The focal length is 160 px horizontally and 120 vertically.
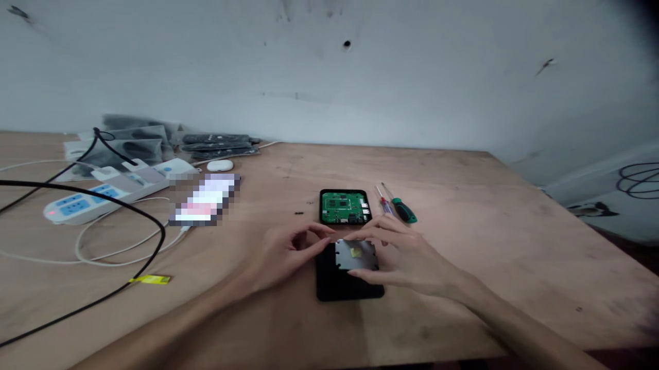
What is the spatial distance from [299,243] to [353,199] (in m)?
0.173

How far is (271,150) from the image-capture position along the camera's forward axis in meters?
0.505

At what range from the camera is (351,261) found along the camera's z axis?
0.235 m

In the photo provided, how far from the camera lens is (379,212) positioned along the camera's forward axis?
369 mm

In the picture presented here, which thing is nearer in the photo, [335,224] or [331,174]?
[335,224]

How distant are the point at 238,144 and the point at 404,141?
52.8cm

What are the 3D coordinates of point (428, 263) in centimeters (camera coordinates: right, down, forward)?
(12.1, 12.3, 19.7)

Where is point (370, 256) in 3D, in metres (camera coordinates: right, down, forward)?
(0.063, 0.140, 0.245)

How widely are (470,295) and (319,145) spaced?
0.542 m

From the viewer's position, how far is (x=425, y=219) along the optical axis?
0.368m

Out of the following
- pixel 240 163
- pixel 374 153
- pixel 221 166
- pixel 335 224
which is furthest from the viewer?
pixel 374 153

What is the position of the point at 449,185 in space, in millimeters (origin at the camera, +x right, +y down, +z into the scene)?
(343, -3, 457)

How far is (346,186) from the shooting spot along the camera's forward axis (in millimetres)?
419

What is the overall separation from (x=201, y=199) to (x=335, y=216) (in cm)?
29.9

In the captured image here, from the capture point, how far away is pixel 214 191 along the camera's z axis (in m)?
0.368

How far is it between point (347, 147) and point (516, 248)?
0.519m

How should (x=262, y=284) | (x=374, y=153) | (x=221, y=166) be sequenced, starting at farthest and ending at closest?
(x=374, y=153)
(x=221, y=166)
(x=262, y=284)

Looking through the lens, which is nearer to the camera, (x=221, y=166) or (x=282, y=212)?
(x=282, y=212)

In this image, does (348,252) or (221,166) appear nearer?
(348,252)

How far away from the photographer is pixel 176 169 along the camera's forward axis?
39.2 cm

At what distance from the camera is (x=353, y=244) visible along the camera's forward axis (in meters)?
0.255

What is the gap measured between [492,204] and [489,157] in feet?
1.114

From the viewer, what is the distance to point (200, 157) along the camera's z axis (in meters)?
0.438
